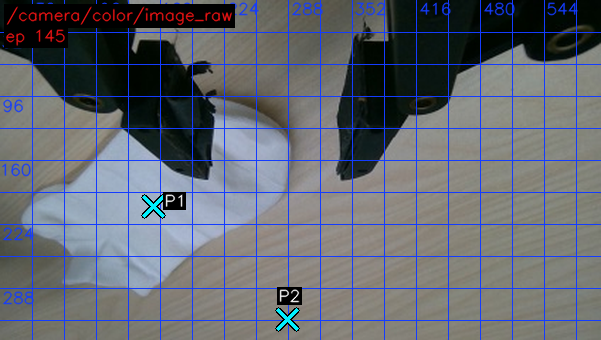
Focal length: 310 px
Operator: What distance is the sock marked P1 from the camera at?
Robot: It's 7.4 inches away.
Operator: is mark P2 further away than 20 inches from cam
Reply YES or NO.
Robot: NO
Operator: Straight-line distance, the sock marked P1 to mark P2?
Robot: Roughly 5.6 inches.
